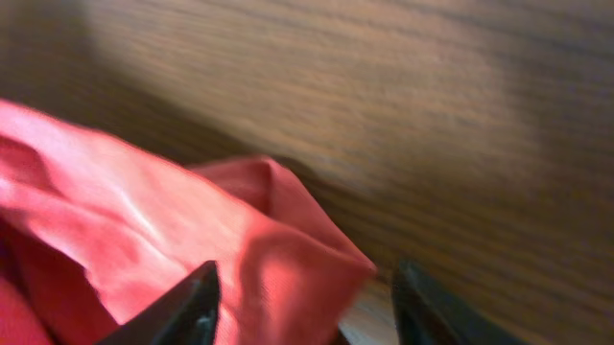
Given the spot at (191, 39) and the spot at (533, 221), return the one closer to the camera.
the spot at (533, 221)
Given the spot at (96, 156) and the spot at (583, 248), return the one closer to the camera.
the spot at (583, 248)
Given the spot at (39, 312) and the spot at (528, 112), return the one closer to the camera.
the spot at (528, 112)
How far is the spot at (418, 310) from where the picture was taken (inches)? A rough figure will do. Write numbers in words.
three inches
